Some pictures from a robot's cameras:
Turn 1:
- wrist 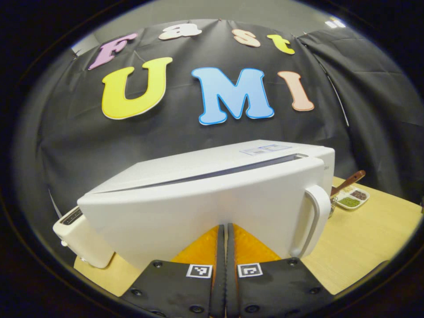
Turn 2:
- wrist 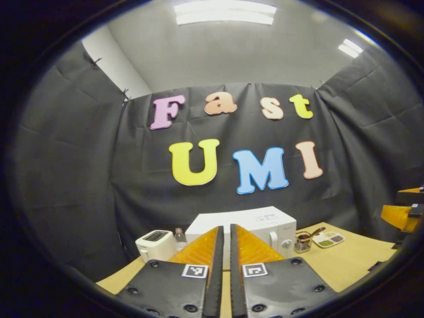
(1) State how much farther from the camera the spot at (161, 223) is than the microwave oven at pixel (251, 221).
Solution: ~0.313 m.
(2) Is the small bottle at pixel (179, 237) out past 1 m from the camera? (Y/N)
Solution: N.
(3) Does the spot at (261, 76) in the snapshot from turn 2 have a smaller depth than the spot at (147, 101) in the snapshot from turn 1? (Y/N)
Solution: N.
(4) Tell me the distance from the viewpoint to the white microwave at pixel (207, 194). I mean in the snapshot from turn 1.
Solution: ~0.126 m.
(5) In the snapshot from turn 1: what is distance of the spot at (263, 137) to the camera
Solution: ~0.586 m.
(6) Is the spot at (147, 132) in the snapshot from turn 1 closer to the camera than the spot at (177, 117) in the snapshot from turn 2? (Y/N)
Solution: Y.
